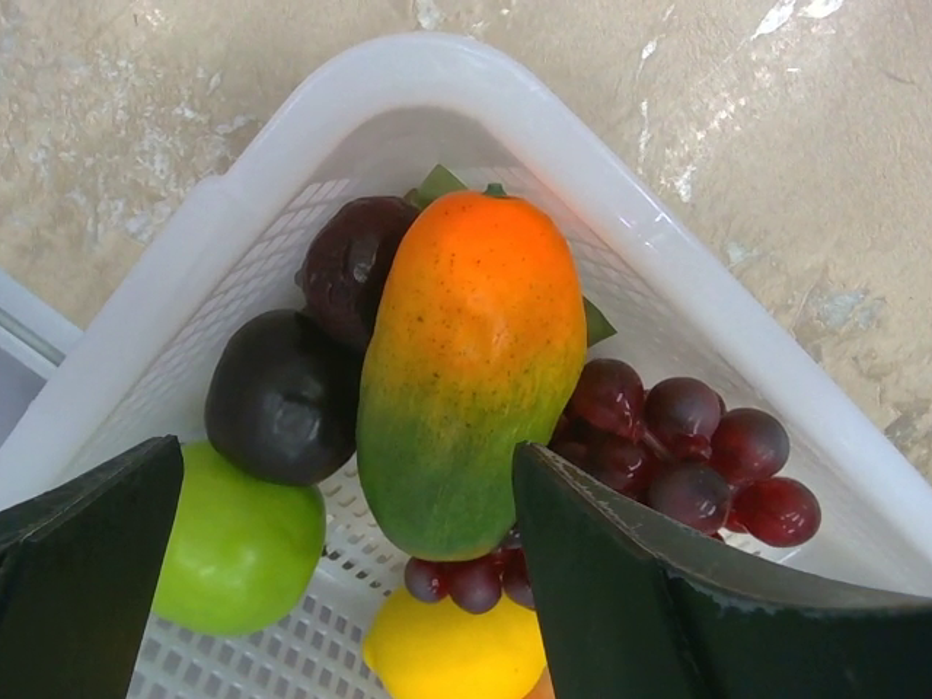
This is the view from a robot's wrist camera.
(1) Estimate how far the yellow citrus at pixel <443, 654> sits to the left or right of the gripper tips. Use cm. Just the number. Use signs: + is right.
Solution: 3.6
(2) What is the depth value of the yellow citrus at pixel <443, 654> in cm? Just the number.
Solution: 27.1
